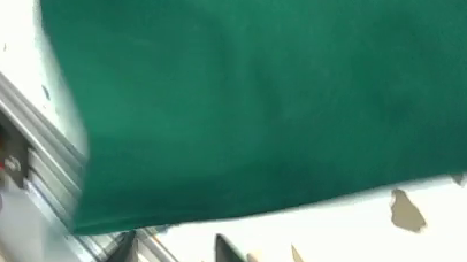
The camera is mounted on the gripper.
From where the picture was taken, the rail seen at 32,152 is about 46.5 centimetres away.
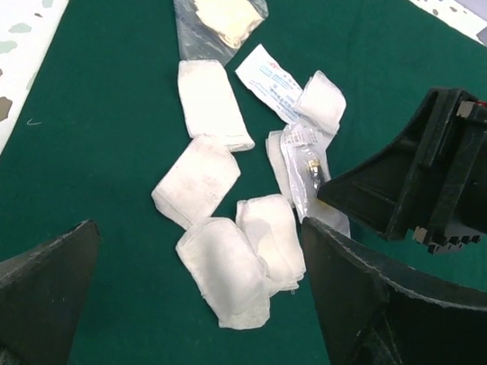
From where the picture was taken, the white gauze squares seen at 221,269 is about 24.3 centimetres away.
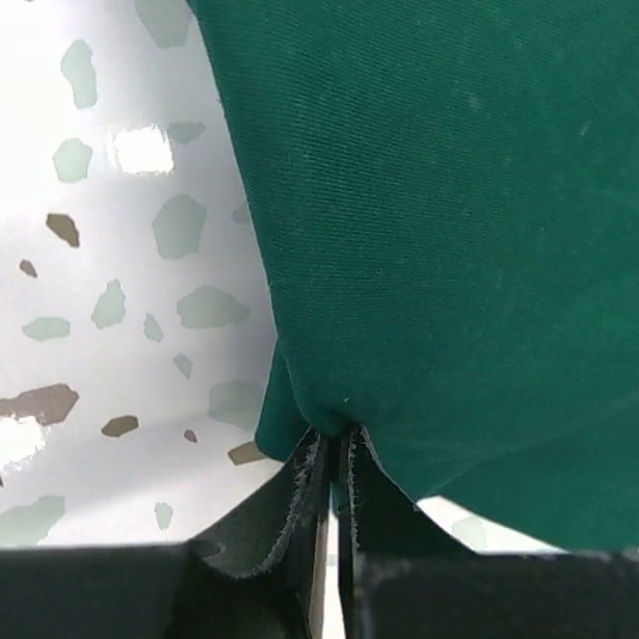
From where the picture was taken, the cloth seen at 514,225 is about 15.3 centimetres away.
